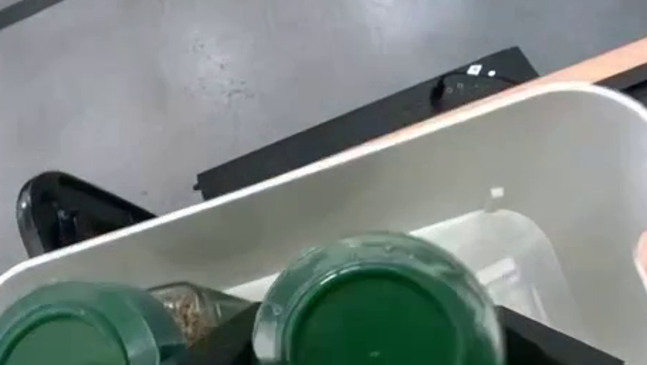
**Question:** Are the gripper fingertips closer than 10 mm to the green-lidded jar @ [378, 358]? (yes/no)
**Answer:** No

